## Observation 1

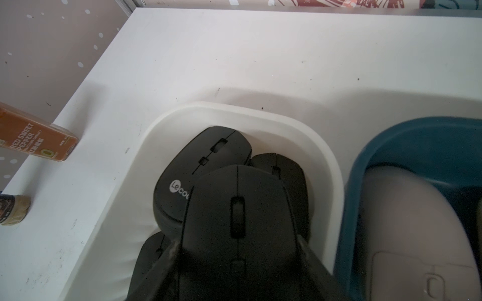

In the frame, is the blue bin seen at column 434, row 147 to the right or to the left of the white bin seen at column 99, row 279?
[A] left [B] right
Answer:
[B] right
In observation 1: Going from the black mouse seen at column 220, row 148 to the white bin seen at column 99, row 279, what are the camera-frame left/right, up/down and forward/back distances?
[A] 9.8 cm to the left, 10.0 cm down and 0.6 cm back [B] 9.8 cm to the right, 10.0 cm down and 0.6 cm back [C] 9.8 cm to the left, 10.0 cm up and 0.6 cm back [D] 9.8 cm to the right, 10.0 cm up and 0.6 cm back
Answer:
[A] 9.8 cm to the left, 10.0 cm down and 0.6 cm back
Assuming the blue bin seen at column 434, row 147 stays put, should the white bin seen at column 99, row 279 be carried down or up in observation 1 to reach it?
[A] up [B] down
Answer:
[A] up
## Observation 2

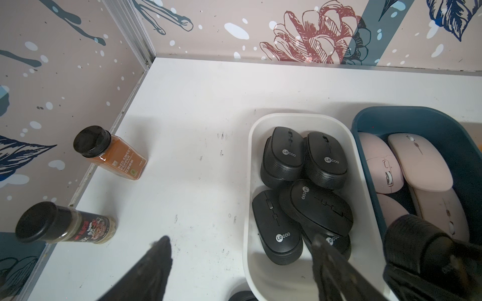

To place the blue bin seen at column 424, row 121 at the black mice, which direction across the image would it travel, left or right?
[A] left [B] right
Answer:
[A] left
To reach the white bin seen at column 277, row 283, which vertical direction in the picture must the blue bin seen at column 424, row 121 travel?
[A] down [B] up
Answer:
[A] down
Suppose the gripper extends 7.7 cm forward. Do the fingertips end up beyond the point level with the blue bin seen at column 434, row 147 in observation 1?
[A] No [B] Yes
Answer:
[B] Yes
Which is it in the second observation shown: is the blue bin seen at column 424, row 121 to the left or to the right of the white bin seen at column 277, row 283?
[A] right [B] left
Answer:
[A] right
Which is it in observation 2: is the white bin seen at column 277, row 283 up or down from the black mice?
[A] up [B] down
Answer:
[B] down
